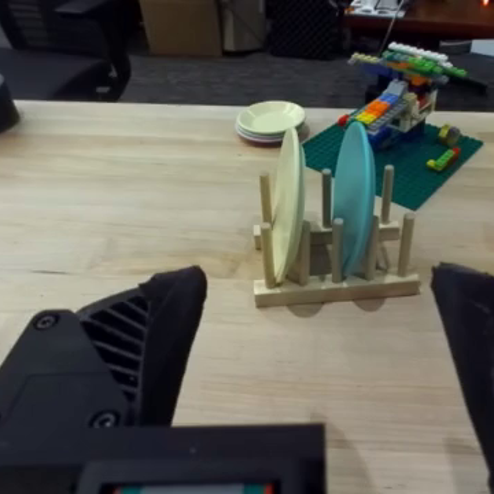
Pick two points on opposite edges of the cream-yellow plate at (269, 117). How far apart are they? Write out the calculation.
True span: about 7.7 cm
Opposite edges: (238, 117), (303, 117)
Span in pixels = 303 - 238 = 65 px
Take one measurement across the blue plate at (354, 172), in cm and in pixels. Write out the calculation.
True span: about 10.7 cm
Opposite edges: (349, 275), (358, 123)
Span in pixels = sqrt((358 - 349)^2 + (275 - 123)^2) = 152 px
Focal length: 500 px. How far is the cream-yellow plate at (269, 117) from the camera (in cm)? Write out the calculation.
Distance from the camera = focal length * true span / span in pixels = 500 * 7.7 / 65 = 59.2 cm
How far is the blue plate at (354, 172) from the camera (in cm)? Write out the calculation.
Distance from the camera = focal length * true span / span in pixels = 500 * 10.7 / 152 = 35.2 cm
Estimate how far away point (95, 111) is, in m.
0.634
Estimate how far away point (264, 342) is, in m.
0.356
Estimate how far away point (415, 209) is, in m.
0.474
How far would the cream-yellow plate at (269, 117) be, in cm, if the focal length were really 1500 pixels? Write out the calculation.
Distance from the camera = focal length * true span / span in pixels = 1500 * 7.7 / 65 = 177.7 cm
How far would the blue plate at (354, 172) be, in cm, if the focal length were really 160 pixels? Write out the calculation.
Distance from the camera = focal length * true span / span in pixels = 160 * 10.7 / 152 = 11.3 cm
